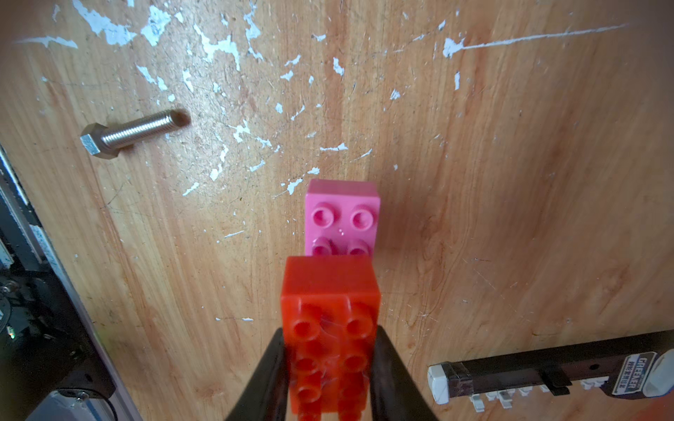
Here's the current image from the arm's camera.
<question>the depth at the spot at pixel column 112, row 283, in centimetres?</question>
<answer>24.8 centimetres.</answer>
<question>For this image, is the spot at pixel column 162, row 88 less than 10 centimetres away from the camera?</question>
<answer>No.</answer>
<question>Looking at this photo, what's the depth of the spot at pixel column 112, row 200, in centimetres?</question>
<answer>20.9 centimetres.</answer>
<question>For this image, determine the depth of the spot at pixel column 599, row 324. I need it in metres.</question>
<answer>0.259 metres.</answer>
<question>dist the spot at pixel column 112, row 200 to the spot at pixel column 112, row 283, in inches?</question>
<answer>3.8 inches.</answer>
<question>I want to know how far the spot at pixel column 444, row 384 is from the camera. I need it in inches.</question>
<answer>11.0 inches.</answer>
